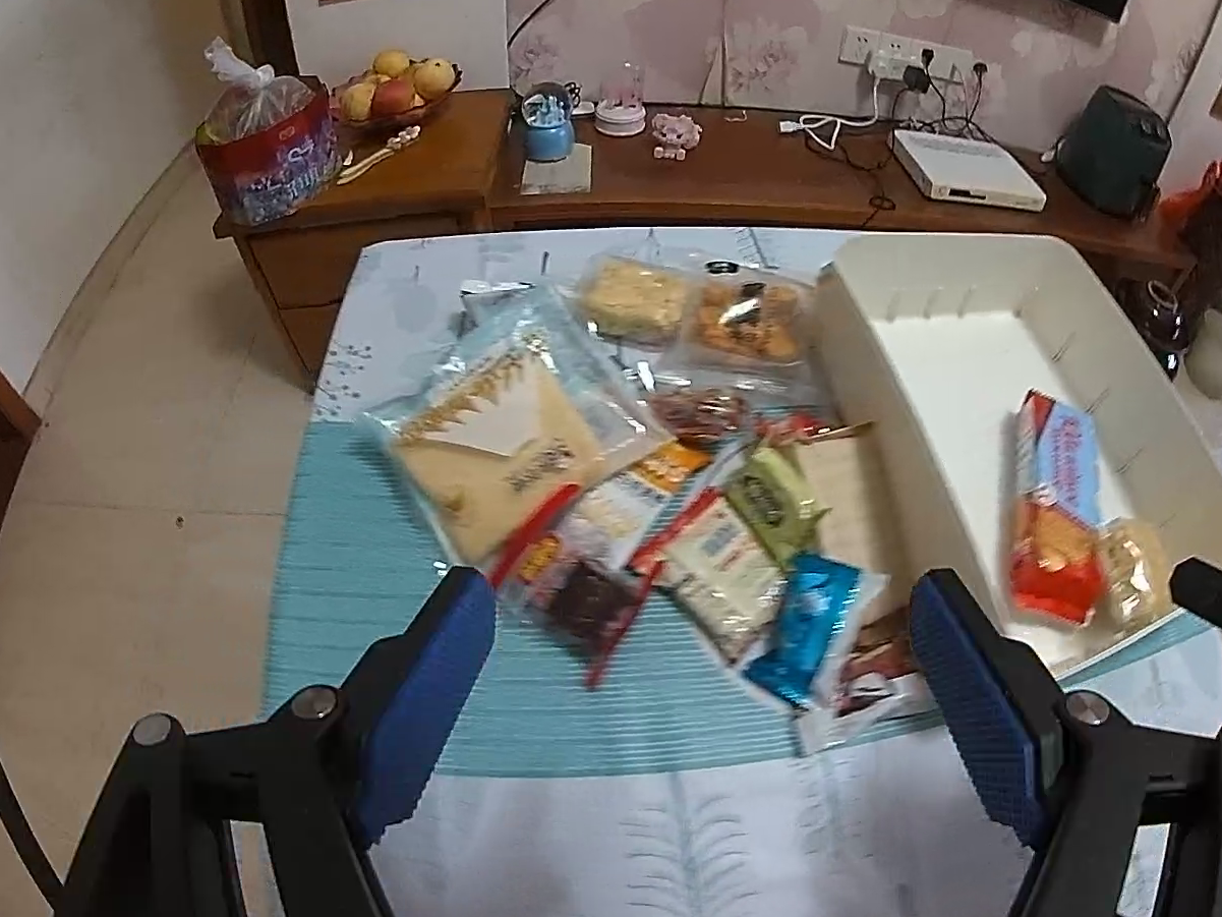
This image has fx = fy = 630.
To stop the large pale sandwich-type packet @ column 505, row 437 from being pushed sideways into the green packet @ column 767, row 502, which side of the large pale sandwich-type packet @ column 505, row 437 should a stopper go on, left or right, as the camera sees it? right
To push the green packet @ column 767, row 502 closer to the large pale sandwich-type packet @ column 505, row 437, which way in the camera image should the gripper shove it, right or left? left
Would panning the wrist camera slightly right bring the white bin @ column 1177, row 415 nearer the image centre? yes
If the red-and-blue biscuit packet @ column 1054, row 506 were pushed sideways toward the image's middle, would it go right or left? left
